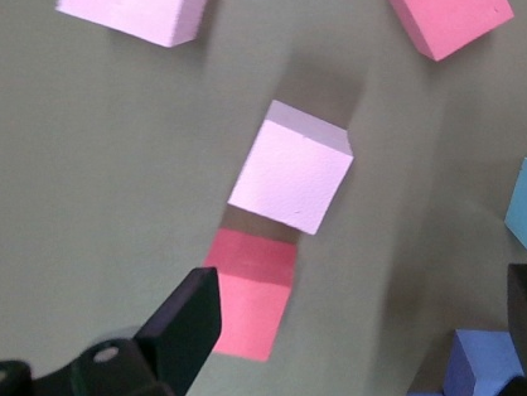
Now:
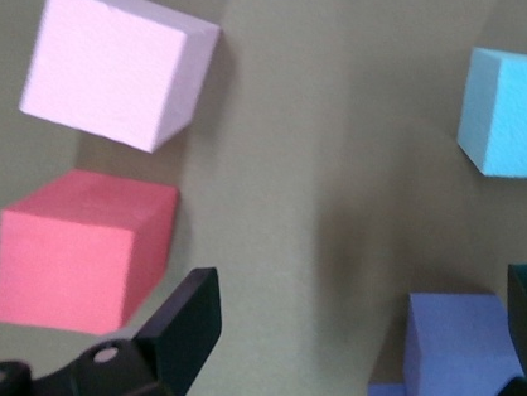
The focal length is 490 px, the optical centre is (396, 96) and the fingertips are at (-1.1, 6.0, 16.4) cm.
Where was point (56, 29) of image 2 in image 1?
[264, 149]
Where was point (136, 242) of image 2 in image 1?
[287, 295]
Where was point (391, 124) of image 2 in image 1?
[459, 208]
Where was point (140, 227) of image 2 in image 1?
[290, 284]
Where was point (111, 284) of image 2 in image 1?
[270, 325]
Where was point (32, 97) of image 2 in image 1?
[237, 194]
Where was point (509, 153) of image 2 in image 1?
out of view
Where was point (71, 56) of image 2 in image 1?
[271, 168]
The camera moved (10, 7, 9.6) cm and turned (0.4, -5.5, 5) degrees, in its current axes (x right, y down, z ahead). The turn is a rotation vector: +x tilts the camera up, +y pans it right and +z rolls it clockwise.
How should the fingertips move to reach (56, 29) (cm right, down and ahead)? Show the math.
Match in image 1: (264, 149)
Lens distortion: small
With the camera's turn undone = (264, 149) rotated by (-0.4, 5.5, -5) degrees = (318, 160)
Parallax in x = 318 - 56 = 262 px
Pixels from centre = 318 - 396 = -78 px
Depth = (focal length * move right - pixels from centre * move ahead) / parallax = (490 * 10 - (-78) * 9.6) / 262 = (4900 - (-748.8)) / 262 = 5648.8 / 262 = 21.6 cm
Right of the camera ~ -15.2 cm
Down from the camera ~ -3.0 cm
Offset = (right, down, depth) - fingertips = (-15.2, -3.0, 21.6) - (-1.1, 6.0, 16.4) = (-14.1, -9.0, 5.2) cm
If I closed now, would that point be between the fingertips? no
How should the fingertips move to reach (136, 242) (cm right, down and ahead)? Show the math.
Match in image 1: (287, 295)
Lens distortion: small
With the camera's turn undone = (287, 295) rotated by (-0.4, 5.5, -5) degrees = (353, 303)
Parallax in x = 353 - 136 = 217 px
Pixels from centre = 353 - 396 = -43 px
Depth = (focal length * move right - pixels from centre * move ahead) / parallax = (490 * 10 - (-43) * 9.6) / 217 = (4900 - (-412.8)) / 217 = 5312.8 / 217 = 24.5 cm
Right of the camera = (x - centre x) * depth / focal length = (136 - 396) * 24.5 / 490 = -13.0 cm
Down from the camera = (y - centre y) * depth / focal length = (242 - 96) * 24.5 / 490 = 7.3 cm
Offset = (right, down, depth) - fingertips = (-13.0, 7.3, 24.5) - (-1.1, 6.0, 16.4) = (-11.9, 1.3, 8.1) cm
If I closed now, would that point be between the fingertips? no
